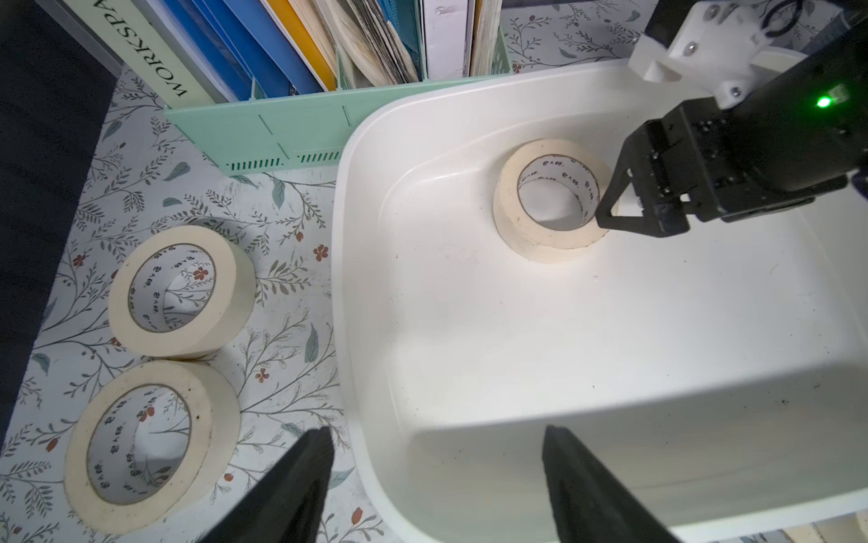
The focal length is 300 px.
[request] How is the roll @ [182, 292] positioned relative to the gripper's fingertips? Answer with x, y, z in m, where the camera axes are x right, y forward, z up.
[reply] (-0.261, 0.220, 0.028)
[request] Give the art tape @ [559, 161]'s location relative to the fingertip point as (x, y, z) in m; axes follow the camera with x right, y forward, z up.
[reply] (0.131, 0.222, 0.157)
